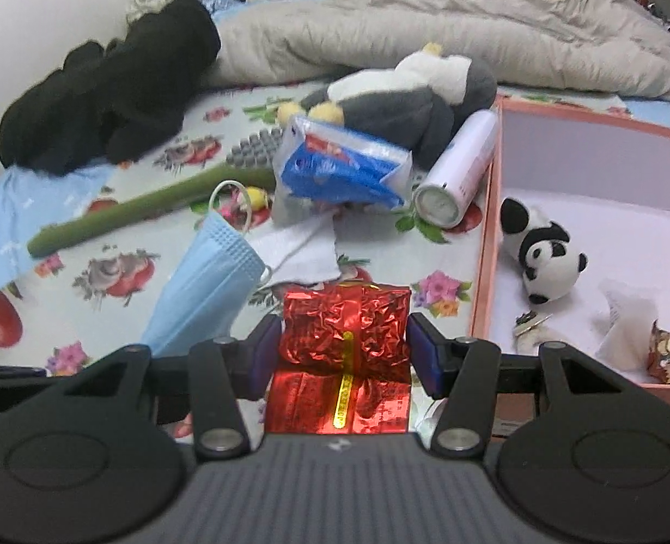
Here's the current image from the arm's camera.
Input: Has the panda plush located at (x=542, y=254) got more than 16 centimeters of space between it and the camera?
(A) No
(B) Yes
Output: B
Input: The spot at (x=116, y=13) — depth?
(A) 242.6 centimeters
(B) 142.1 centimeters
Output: B
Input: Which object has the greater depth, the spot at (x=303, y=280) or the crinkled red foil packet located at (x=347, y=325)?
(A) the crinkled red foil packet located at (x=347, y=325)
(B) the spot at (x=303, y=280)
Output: B
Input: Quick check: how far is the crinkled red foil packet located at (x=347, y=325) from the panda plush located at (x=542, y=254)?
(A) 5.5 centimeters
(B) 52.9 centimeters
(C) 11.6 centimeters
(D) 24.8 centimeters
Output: D
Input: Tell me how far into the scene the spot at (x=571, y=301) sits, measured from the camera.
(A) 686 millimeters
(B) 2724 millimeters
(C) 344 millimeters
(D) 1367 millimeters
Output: C
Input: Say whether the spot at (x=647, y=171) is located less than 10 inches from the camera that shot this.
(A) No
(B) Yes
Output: A
